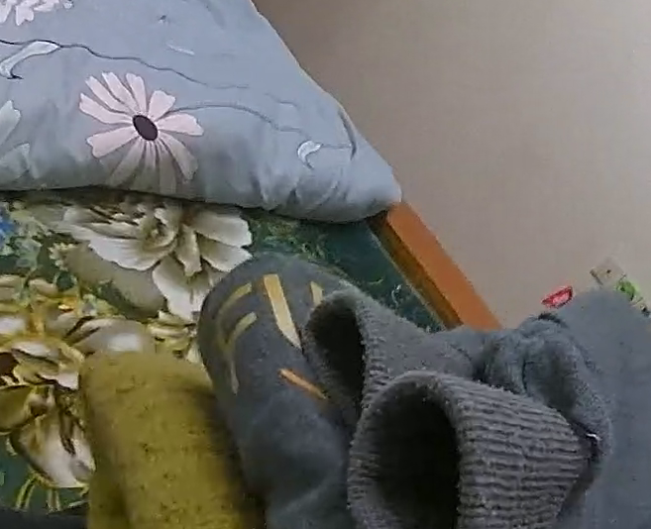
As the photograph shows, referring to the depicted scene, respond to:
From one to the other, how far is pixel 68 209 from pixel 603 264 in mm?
1529

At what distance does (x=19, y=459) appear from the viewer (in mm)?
348

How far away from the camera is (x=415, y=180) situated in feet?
6.772

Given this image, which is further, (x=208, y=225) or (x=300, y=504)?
(x=208, y=225)

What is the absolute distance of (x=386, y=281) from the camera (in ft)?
2.642

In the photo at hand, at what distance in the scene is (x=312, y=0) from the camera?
2.356m

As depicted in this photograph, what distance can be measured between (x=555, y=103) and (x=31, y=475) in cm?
176.6

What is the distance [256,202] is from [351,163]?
16.3 centimetres

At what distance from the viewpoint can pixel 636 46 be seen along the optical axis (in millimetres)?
1584

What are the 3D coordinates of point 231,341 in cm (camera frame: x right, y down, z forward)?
(-2.3, 1.8, 14.7)

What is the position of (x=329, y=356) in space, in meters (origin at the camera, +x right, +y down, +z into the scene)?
(0.001, 0.020, 0.136)

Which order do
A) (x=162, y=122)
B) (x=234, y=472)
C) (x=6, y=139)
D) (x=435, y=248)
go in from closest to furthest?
(x=234, y=472)
(x=6, y=139)
(x=162, y=122)
(x=435, y=248)

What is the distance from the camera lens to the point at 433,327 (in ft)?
2.616

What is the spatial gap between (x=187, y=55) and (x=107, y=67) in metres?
0.199

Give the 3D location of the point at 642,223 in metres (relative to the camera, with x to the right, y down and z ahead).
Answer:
(0.887, -0.154, 1.593)

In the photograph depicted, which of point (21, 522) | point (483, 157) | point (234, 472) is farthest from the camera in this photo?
point (483, 157)

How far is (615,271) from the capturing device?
164.2cm

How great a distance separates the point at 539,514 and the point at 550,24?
195.8 centimetres

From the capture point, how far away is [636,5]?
5.172 ft

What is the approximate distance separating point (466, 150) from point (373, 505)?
194.3 cm

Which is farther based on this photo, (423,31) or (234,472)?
(423,31)

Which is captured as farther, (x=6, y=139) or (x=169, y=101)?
(x=169, y=101)

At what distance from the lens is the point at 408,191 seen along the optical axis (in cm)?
208.0
